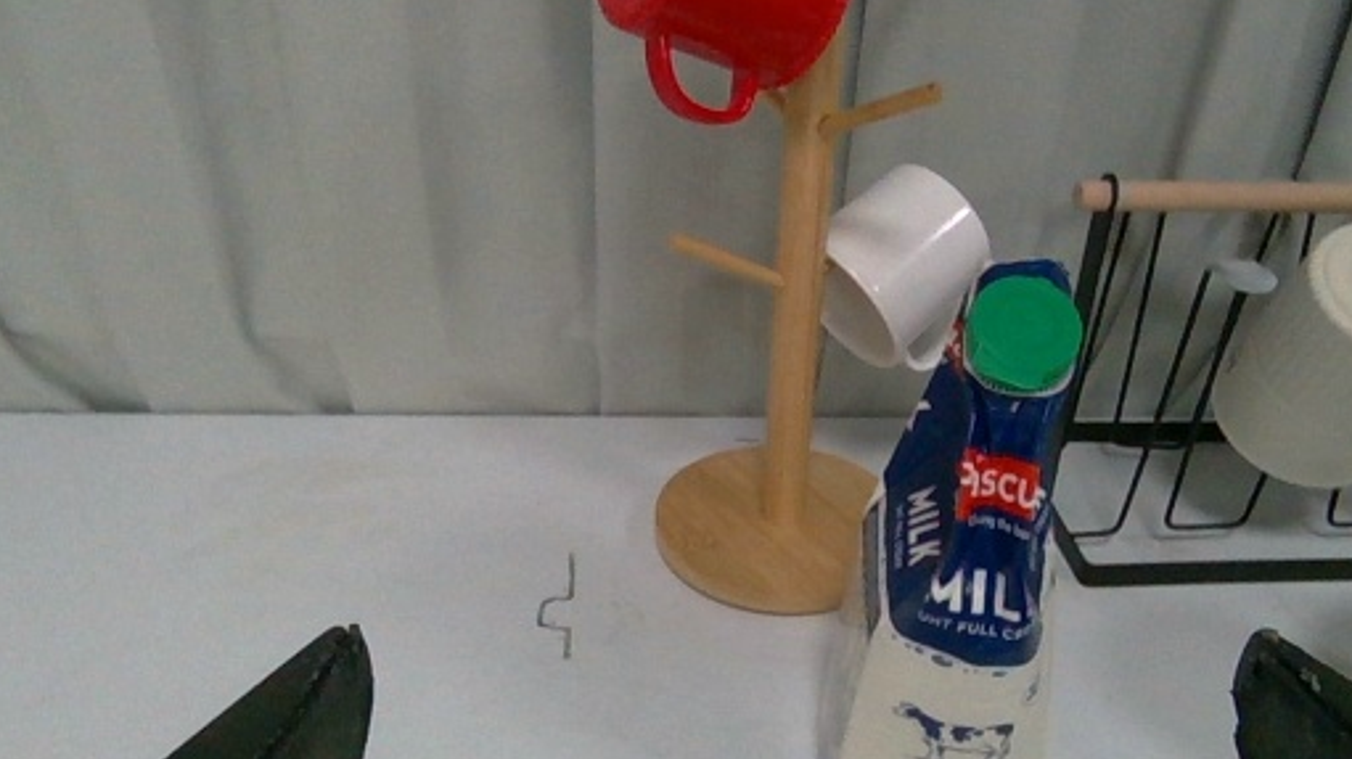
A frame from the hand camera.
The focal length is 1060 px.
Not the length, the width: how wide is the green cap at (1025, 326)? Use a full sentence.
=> The physical width of the green cap at (1025, 326) comes out to 2.8 centimetres.
